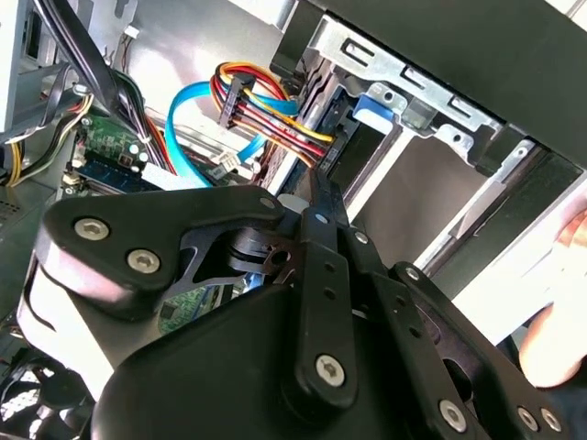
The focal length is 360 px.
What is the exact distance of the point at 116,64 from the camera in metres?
0.285

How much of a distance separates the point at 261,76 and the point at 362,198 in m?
0.082

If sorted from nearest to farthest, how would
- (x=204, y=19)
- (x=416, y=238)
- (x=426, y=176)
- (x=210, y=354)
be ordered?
(x=210, y=354) < (x=416, y=238) < (x=426, y=176) < (x=204, y=19)

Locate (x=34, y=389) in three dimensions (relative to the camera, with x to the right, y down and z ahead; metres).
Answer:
(-0.236, 0.157, 0.329)

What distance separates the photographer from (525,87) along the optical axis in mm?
129

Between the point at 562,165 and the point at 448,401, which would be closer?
the point at 448,401

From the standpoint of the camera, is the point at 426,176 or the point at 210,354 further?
the point at 426,176

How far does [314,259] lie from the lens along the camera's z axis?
9.3 centimetres

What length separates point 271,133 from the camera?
0.159 meters

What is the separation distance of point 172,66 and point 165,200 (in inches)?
9.53

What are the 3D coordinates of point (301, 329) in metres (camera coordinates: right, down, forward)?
(0.002, 0.022, 0.070)

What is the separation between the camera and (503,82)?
0.129 metres

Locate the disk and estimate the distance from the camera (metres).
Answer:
(344, 135), 0.155 metres

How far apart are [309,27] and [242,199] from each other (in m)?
0.066

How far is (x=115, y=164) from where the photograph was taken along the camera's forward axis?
31.5 cm

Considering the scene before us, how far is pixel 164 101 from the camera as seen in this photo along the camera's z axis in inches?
12.00

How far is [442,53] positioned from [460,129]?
1.53 inches

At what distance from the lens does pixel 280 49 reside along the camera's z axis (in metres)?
0.128
